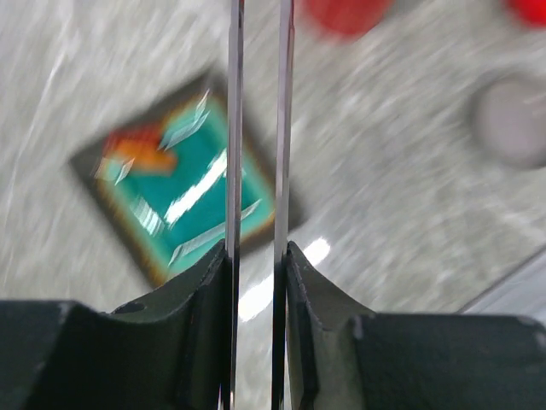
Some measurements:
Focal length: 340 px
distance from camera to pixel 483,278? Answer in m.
0.415 m
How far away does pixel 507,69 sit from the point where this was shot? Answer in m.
0.383 m
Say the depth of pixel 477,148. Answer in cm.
39.5 cm
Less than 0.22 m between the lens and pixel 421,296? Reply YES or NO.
NO
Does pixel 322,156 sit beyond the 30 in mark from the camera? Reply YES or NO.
NO
